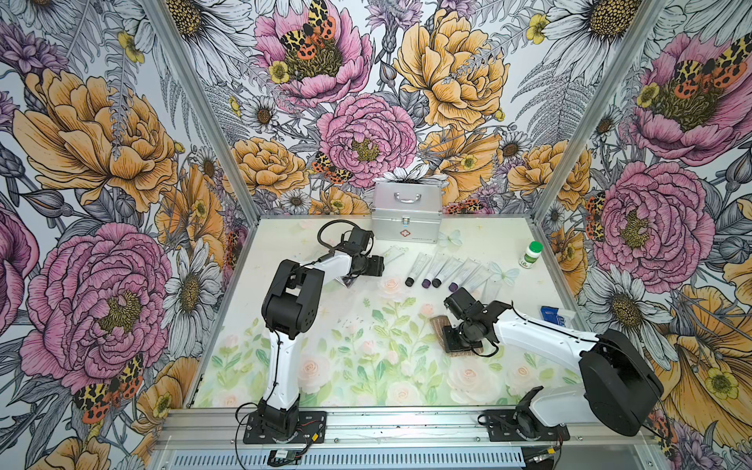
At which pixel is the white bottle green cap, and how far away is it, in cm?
(528, 259), 103.4 cm
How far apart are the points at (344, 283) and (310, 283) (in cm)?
45.4
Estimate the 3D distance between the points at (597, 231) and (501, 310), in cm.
54.8
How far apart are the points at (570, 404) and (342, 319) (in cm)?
62.3
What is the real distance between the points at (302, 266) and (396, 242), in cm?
58.3
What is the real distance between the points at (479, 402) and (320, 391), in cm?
43.1
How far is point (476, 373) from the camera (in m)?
0.842
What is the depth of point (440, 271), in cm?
104.7
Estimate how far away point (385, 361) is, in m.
0.864
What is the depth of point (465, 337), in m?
0.738
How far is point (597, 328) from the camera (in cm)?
94.0
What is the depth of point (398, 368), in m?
0.852
